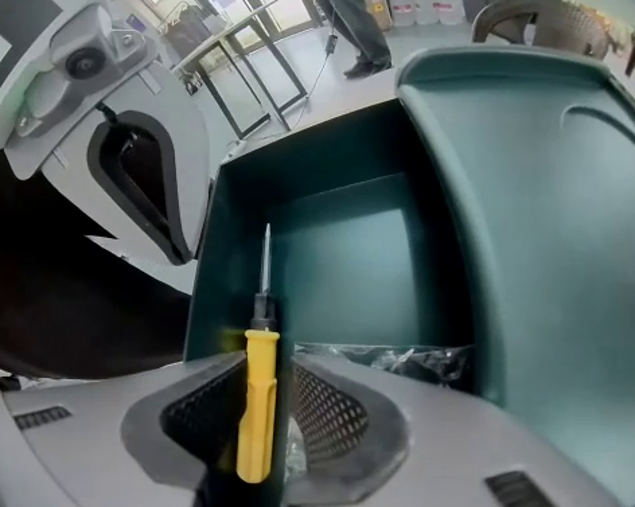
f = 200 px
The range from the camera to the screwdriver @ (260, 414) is 0.091 m.
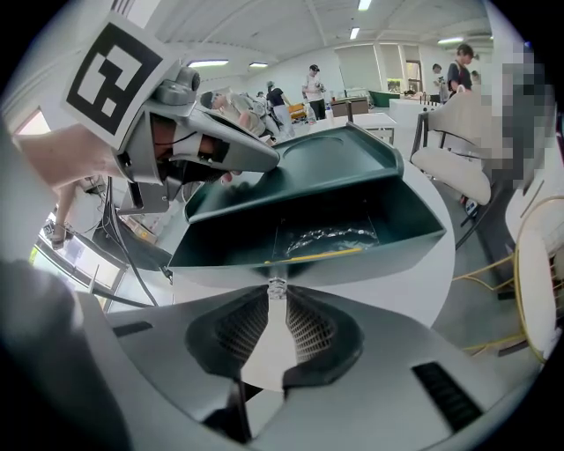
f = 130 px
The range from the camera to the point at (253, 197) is 0.131 m.
